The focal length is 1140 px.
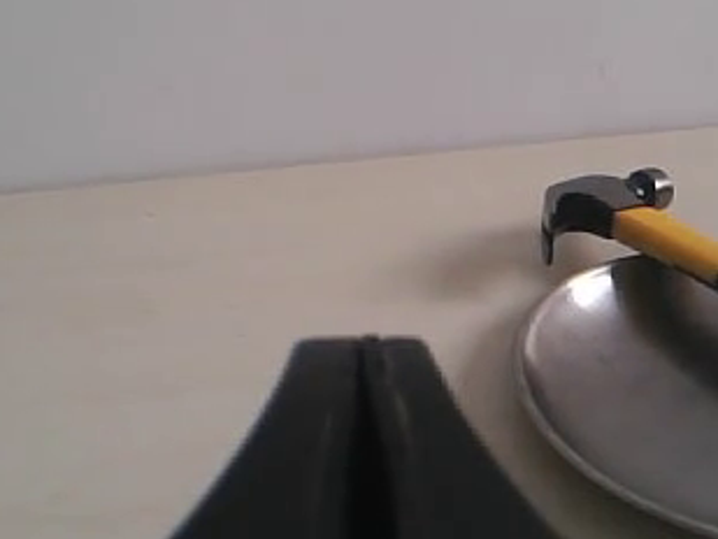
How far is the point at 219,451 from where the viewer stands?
1.541 ft

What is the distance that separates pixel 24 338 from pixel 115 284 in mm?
56

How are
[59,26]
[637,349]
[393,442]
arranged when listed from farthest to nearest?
[59,26]
[637,349]
[393,442]

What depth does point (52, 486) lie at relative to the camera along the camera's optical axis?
1.495 ft

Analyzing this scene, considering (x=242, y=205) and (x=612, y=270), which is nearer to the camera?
(x=612, y=270)

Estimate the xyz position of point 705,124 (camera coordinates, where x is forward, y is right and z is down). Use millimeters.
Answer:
(722, 220, -92)

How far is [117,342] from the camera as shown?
538mm

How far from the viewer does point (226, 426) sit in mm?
482

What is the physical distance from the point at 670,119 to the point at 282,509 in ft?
2.21

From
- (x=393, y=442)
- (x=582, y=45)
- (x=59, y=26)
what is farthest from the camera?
(x=582, y=45)

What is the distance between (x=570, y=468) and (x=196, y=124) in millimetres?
325

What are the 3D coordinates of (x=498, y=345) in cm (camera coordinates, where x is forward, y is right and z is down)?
(52.6, 6.3, 3.3)

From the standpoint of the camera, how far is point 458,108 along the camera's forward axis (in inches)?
27.27

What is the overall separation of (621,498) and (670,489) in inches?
1.06

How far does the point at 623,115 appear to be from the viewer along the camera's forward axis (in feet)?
2.33

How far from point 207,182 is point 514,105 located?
7.60 inches

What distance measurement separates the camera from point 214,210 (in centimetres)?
64.9

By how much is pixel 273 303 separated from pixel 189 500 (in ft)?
0.45

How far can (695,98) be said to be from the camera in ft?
2.34

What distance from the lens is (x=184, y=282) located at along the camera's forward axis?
0.58 metres

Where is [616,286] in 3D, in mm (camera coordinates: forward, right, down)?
(542, 121, 8)

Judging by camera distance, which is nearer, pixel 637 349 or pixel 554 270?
pixel 637 349

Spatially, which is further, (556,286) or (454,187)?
(454,187)
